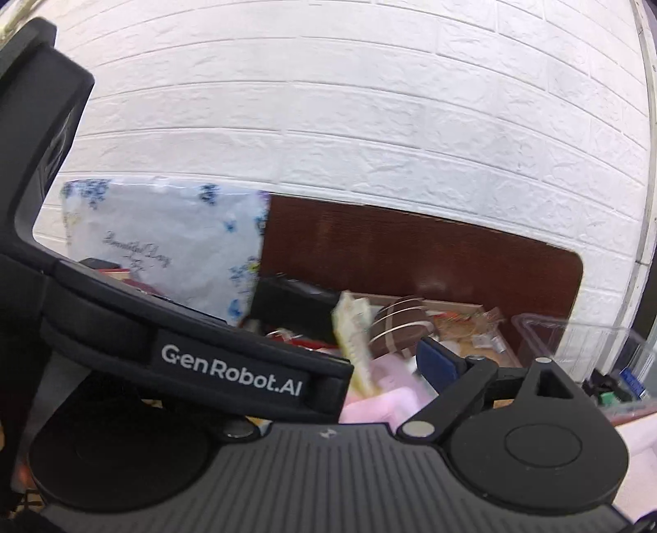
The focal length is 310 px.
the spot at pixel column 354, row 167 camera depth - 40.6 centimetres.
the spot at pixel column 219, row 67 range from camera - 37.2 centimetres.
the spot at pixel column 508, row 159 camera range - 37.4 centimetres.
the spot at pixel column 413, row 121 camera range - 37.7 centimetres.
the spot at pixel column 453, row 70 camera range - 34.6 centimetres.
